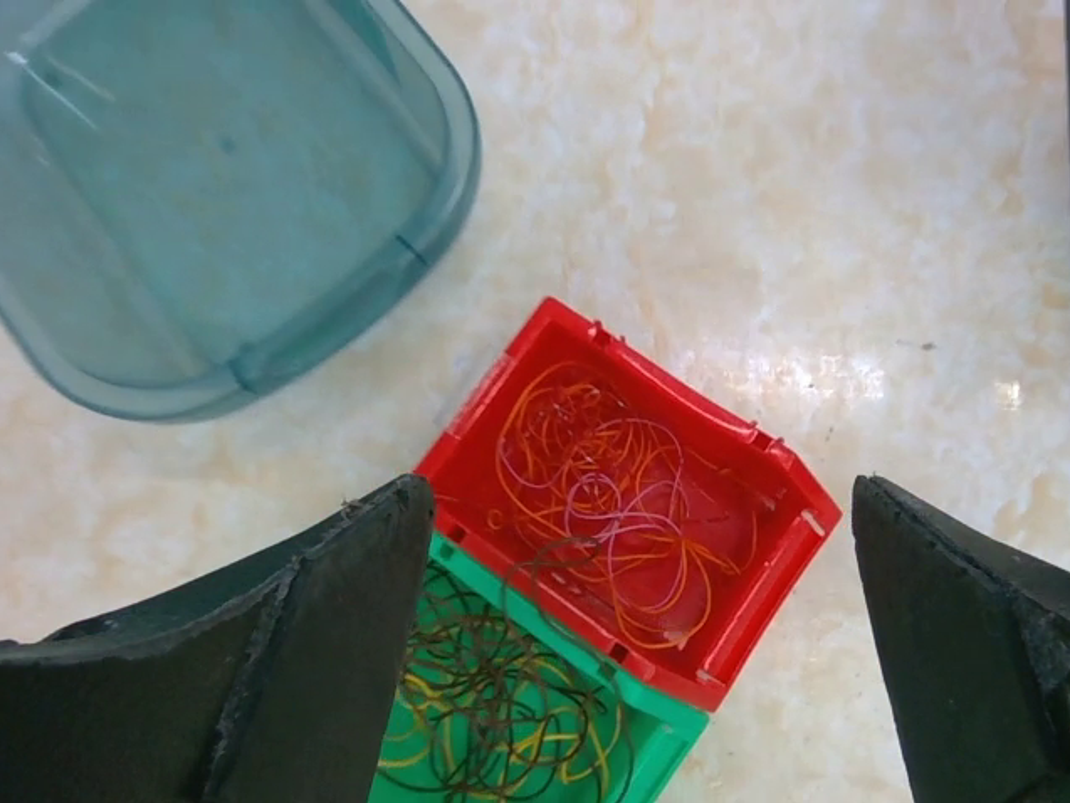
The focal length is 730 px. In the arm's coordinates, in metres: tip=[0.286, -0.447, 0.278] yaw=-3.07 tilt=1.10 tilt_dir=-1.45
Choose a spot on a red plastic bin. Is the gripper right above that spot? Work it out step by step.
Red plastic bin: pixel (768, 513)
Going straight down, the gripper lands at: (684, 543)
Offset right in the picture: about 0.043 m
Offset up in the picture: about 0.016 m
Picture right, in the arm's axes = (cos(yaw), sin(yaw)) = (cos(-3.07), sin(-3.07)) = (-0.997, -0.072)
Picture up, in the arm's axes = (-sin(yaw), cos(yaw)) = (0.072, -0.997)
Move = offset right * picture right + offset up * picture up = 0.043 * (-0.997, -0.072) + 0.016 * (0.072, -0.997) = (-0.042, -0.019) m
Target = tip + move = (0.286, -0.447) + (-0.042, -0.019) = (0.244, -0.466) m
Distance to move = sqrt((-0.042)^2 + (-0.019)^2) = 0.046 m
Lined up (within 0.02 m)? 0.046 >= 0.02, so no
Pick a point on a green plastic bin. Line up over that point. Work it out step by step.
Green plastic bin: pixel (666, 723)
Going straight down, the gripper lands at: (684, 543)
Offset right in the picture: about -0.009 m
Offset up in the picture: about -0.083 m
Picture right, in the arm's axes = (cos(yaw), sin(yaw)) = (cos(-3.07), sin(-3.07)) = (-0.997, -0.072)
Picture up, in the arm's axes = (-sin(yaw), cos(yaw)) = (0.072, -0.997)
Move = offset right * picture right + offset up * picture up = -0.009 * (-0.997, -0.072) + (-0.083) * (0.072, -0.997) = (0.003, 0.083) m
Target = tip + move = (0.286, -0.447) + (0.003, 0.083) = (0.289, -0.364) m
Distance to move = sqrt(0.003^2 + 0.083^2) = 0.083 m
Lined up before moving (within 0.02 m)? 0.083 >= 0.02, so no
